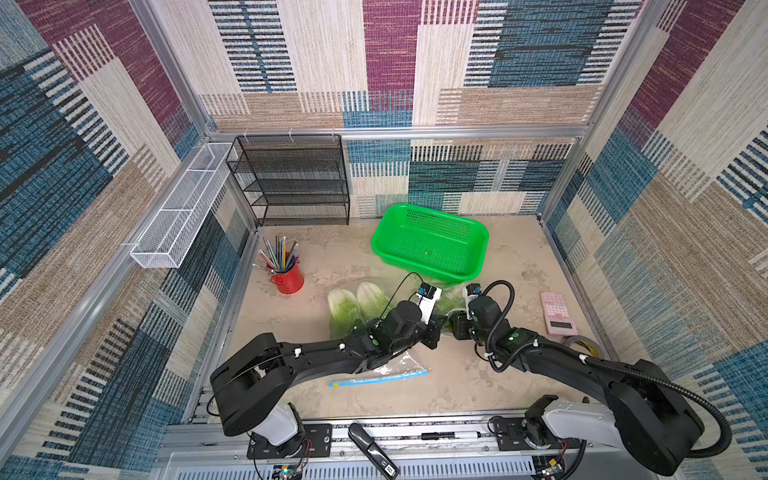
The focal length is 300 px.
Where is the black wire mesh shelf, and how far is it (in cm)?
(286, 180), 111.4 cm
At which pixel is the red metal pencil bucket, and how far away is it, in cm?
(289, 283), 103.9 cm
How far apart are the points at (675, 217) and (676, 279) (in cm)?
14.3
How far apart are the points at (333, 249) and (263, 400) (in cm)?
75.3
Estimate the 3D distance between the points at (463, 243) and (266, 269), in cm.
69.1
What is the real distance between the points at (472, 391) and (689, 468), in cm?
49.0
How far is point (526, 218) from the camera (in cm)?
124.7
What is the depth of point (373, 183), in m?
1.14
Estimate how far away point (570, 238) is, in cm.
110.0
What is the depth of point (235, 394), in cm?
44.8
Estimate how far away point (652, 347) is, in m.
0.77
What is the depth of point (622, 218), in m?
0.85
